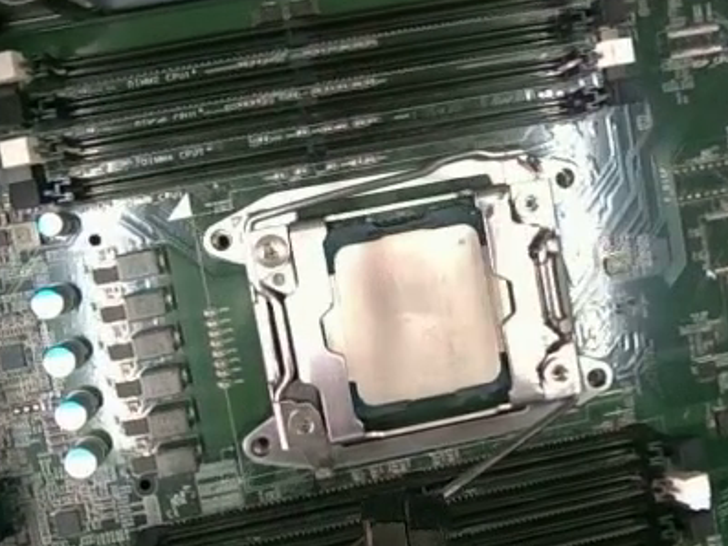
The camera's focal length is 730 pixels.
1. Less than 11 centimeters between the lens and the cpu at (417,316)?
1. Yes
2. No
2
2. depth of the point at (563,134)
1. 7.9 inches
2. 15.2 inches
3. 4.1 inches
1
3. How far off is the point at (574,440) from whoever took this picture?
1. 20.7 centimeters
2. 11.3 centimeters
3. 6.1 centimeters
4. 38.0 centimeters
1
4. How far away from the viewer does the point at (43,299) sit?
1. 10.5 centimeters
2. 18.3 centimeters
2
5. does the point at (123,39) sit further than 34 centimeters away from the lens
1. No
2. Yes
1
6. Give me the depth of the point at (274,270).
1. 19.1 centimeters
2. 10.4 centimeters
1
